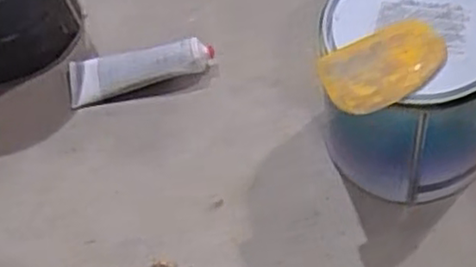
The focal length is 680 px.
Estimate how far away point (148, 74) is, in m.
0.676
